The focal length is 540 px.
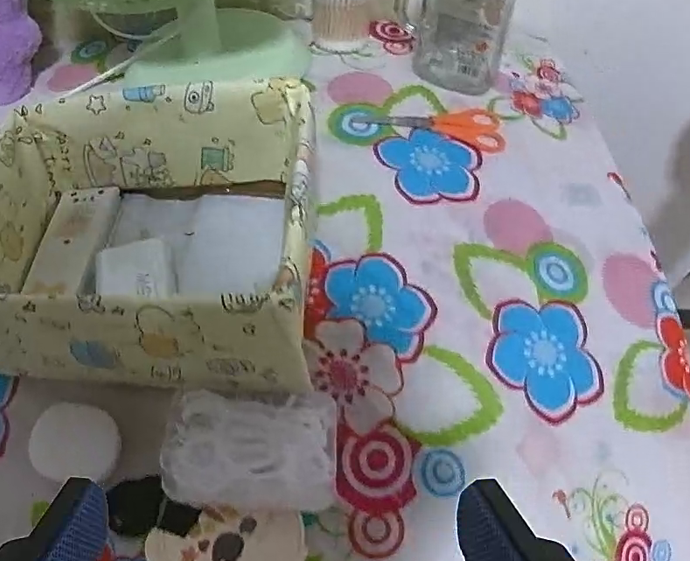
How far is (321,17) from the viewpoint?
471 mm

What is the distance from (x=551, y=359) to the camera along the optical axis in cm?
31.7

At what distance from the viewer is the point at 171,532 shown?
239mm

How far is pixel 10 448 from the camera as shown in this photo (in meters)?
0.262

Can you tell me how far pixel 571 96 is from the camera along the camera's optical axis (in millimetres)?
482

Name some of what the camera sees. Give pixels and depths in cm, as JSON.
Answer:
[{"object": "pale yellow cartoon-print box", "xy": [120, 341], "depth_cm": 23.4}]

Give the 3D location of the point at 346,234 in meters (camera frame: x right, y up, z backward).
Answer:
(0.001, 0.031, -0.361)

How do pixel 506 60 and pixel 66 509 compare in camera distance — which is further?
pixel 506 60

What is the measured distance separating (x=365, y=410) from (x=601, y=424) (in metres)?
0.147

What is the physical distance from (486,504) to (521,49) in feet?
1.789

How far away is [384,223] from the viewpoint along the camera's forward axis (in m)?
0.369

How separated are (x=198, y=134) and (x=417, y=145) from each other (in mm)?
180

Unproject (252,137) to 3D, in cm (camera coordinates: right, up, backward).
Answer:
(-5.5, 8.9, -32.1)

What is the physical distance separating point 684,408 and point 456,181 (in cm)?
23.1

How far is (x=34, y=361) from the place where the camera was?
0.258 meters

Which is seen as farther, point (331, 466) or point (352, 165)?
point (352, 165)

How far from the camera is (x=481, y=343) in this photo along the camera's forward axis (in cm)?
32.0

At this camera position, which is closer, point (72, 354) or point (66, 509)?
point (66, 509)
